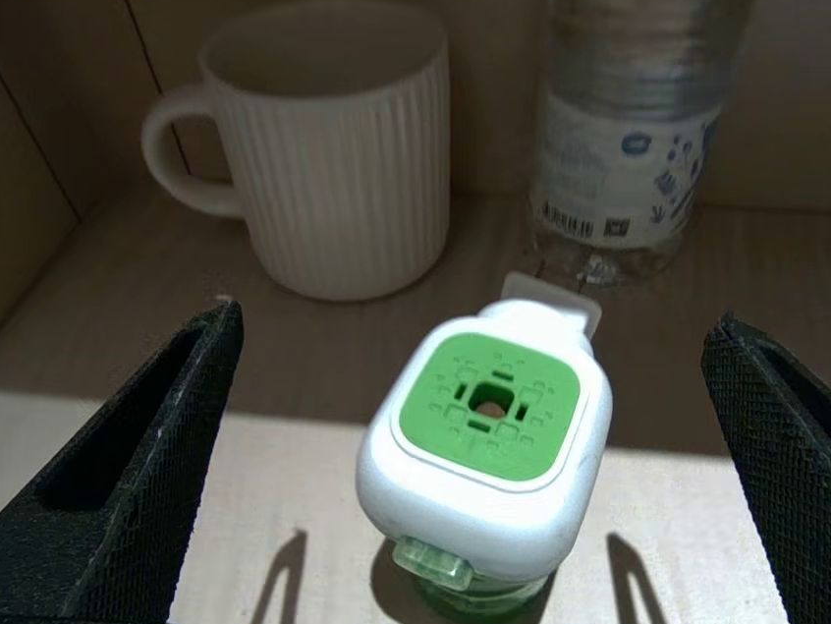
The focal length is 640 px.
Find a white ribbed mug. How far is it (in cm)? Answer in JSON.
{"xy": [329, 144], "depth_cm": 22.4}
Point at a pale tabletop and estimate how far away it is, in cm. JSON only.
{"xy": [265, 616], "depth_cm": 19.0}
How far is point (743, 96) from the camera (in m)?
0.274
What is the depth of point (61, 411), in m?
0.241
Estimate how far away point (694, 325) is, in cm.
25.9
